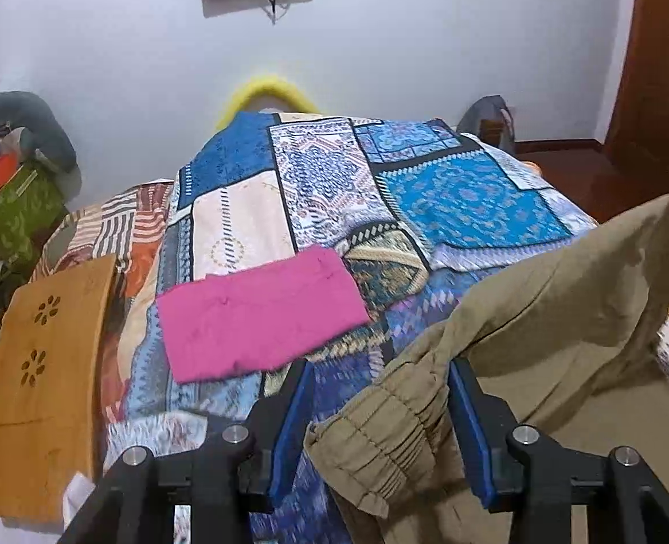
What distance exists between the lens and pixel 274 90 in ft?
4.199

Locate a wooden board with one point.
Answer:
(46,385)

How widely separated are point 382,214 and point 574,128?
2.078 m

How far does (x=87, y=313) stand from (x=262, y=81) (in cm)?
112.5

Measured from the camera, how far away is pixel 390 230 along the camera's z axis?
1.617ft

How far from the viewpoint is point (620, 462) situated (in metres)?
0.053

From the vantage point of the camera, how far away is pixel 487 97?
1429 millimetres

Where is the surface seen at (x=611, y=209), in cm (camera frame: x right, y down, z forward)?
(143.3, -34.4, 139.9)

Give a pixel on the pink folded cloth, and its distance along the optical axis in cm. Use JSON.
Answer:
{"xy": [258, 311], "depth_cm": 45.4}

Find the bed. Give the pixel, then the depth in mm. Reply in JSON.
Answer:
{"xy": [321, 185], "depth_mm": 590}

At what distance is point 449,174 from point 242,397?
1.643ft

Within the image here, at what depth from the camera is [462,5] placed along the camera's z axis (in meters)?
1.158

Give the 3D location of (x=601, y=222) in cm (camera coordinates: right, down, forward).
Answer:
(127.3, -25.1, 132.6)

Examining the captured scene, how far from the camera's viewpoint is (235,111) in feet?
4.309

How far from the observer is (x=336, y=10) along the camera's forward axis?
111.3cm

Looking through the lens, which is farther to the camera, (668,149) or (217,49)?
(668,149)

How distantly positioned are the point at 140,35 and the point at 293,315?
4.296ft

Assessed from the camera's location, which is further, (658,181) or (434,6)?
(658,181)

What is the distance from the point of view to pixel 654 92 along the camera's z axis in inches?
47.43

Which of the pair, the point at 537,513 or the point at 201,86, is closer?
the point at 537,513
